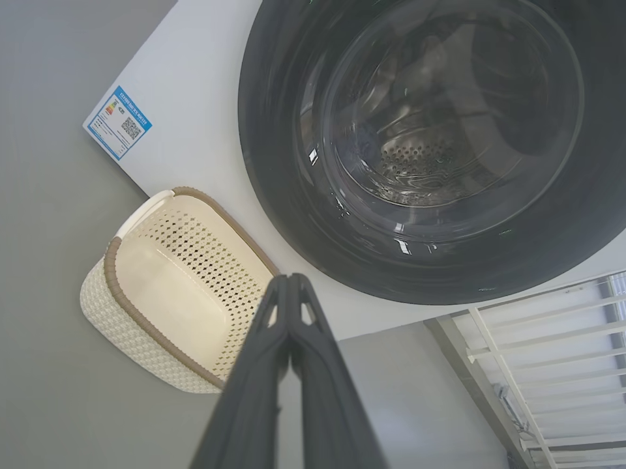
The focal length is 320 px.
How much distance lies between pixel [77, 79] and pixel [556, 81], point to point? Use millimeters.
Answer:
687 mm
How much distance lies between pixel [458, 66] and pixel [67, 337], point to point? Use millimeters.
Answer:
562 mm
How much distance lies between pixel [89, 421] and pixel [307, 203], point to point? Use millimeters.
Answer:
374 mm
